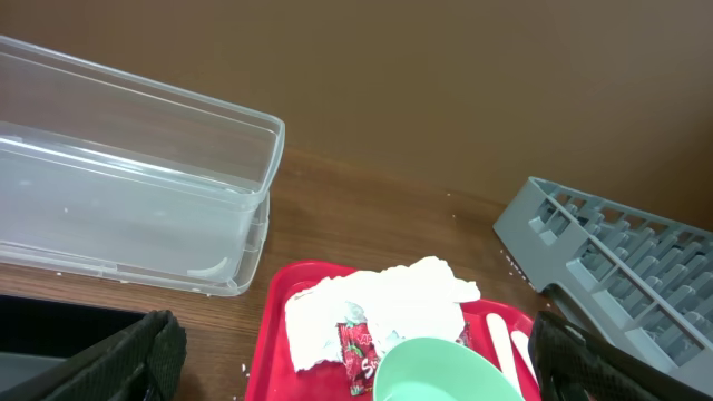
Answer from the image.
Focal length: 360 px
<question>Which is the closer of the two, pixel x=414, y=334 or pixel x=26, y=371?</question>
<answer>Pixel x=26, y=371.</answer>
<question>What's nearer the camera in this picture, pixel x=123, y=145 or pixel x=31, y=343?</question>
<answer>Pixel x=31, y=343.</answer>
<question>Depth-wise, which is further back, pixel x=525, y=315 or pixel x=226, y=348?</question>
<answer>Pixel x=525, y=315.</answer>
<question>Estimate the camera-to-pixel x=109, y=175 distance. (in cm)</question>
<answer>23.5 cm.</answer>
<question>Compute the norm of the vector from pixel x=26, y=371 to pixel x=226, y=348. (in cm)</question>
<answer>11.4 cm.</answer>
